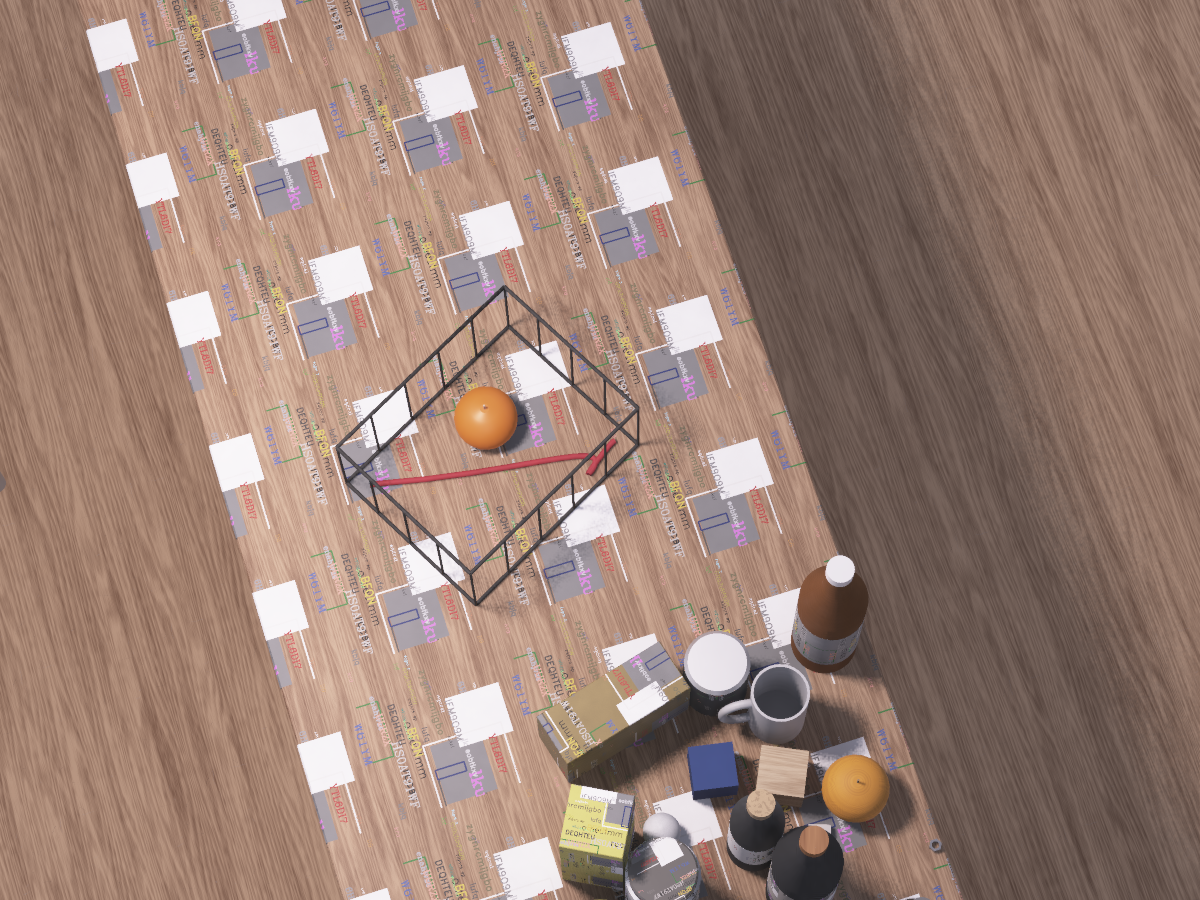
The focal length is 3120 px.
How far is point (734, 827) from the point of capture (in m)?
3.368

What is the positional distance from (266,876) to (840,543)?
948mm

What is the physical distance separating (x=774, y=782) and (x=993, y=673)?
1039 millimetres

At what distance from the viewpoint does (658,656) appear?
3476 millimetres

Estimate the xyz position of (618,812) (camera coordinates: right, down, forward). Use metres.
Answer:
(0.020, 0.387, 3.327)

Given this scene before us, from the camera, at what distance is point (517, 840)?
11.527ft

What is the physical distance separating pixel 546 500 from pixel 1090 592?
125.7 centimetres

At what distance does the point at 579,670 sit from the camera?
357.4 cm

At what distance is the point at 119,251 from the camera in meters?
4.662

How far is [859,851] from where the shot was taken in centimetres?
350.6

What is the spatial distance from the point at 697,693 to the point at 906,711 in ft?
3.331

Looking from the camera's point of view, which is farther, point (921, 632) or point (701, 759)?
point (921, 632)

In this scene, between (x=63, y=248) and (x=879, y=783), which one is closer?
(x=879, y=783)

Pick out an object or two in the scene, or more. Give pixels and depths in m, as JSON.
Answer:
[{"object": "bottle", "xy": [755, 830], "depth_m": 3.341}]

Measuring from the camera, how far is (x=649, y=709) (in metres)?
3.457

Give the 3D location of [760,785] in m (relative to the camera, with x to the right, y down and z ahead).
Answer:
(0.179, 0.374, 3.476)

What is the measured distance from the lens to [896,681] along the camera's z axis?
175.00 inches
